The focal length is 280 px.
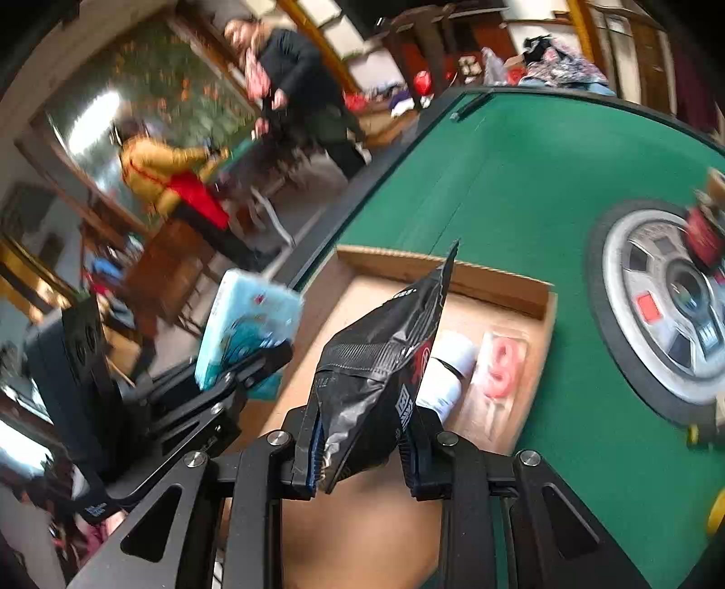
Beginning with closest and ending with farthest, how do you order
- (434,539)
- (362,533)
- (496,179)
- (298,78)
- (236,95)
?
(434,539), (362,533), (496,179), (298,78), (236,95)

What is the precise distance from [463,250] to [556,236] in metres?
0.090

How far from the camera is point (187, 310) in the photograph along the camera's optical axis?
165.1cm

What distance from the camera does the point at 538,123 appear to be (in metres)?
0.271

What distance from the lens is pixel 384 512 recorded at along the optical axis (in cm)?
15.0

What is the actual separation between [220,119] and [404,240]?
3.136 m

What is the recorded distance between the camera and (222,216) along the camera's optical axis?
154.3 centimetres

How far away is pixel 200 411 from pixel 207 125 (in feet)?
10.506

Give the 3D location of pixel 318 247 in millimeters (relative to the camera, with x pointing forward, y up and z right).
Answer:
(332, 81, -49)

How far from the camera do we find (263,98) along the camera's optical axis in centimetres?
102.0

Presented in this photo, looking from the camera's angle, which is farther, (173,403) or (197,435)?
(173,403)

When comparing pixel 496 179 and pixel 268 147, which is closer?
pixel 496 179

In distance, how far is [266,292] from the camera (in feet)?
0.537

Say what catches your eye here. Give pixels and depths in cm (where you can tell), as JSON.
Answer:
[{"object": "black foil snack pouch", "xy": [384, 354], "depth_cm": 7.9}, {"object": "box", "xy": [498, 276], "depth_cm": 16.4}, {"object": "tissue pack", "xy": [248, 326], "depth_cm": 15.9}, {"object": "white bottle", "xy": [448, 368], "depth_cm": 15.6}, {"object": "small dark red bottle", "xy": [707, 221]}]

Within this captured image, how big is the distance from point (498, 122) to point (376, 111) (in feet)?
6.783

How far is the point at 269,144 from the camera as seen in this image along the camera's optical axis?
1320 mm

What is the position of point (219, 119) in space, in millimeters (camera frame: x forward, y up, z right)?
(2159, 2065, -1479)

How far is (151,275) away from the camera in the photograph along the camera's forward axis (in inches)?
83.03
